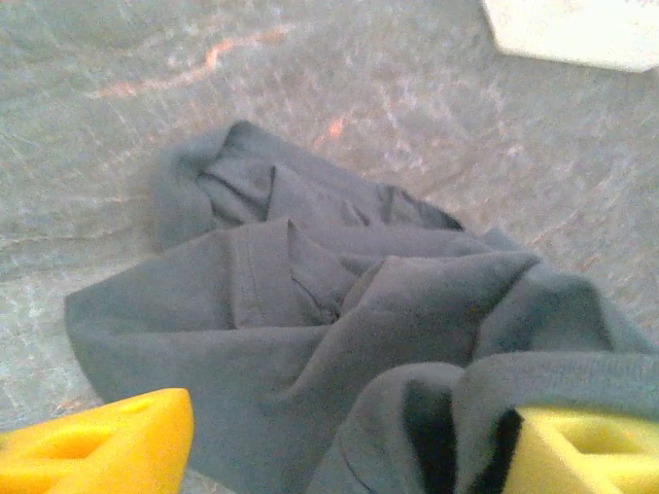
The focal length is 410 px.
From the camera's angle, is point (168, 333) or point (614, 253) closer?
point (168, 333)

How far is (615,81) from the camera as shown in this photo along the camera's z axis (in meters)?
0.54

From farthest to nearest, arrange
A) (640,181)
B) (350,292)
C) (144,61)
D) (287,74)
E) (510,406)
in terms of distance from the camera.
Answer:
(640,181), (287,74), (144,61), (350,292), (510,406)

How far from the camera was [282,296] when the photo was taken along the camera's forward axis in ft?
0.78

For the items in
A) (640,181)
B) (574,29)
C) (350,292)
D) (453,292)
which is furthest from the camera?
(640,181)

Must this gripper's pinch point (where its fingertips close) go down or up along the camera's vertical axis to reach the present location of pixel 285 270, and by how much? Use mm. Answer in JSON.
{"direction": "up", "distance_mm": 22}

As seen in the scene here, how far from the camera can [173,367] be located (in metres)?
0.20

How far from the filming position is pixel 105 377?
0.700ft

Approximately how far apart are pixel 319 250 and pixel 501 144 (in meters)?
0.26

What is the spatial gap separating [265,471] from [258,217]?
6.01 inches

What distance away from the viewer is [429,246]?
31.2cm

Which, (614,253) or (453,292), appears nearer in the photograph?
(453,292)

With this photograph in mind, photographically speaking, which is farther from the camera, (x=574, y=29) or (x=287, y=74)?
(x=574, y=29)

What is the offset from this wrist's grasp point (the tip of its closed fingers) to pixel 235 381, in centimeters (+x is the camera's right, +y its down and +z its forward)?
(-4.5, 3.1, 10.4)

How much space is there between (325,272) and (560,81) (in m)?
0.43

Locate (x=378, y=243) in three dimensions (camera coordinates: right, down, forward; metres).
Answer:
(0.041, -0.004, 0.311)

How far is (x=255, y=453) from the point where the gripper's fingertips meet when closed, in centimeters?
12.7

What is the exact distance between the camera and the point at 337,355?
180 millimetres

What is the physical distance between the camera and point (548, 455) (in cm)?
6.2

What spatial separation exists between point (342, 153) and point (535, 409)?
0.29 meters

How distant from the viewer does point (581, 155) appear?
18.20 inches

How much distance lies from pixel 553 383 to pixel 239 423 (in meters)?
0.17

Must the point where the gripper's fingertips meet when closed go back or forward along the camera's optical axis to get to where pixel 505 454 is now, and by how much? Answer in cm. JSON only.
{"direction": "back", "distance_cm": 1.7}

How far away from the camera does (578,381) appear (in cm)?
6.3

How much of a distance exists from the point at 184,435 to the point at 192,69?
294 mm

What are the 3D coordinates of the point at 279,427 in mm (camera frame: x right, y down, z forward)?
(-22, 86, 193)

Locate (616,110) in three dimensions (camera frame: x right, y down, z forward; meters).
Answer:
(0.378, -0.178, 0.519)
